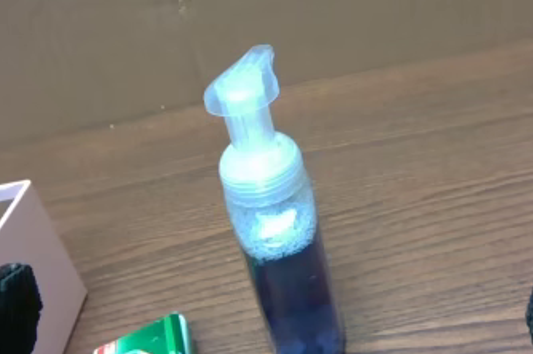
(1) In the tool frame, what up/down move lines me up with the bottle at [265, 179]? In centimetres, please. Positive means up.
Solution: -5.9
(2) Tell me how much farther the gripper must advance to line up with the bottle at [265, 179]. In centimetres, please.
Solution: 13.1
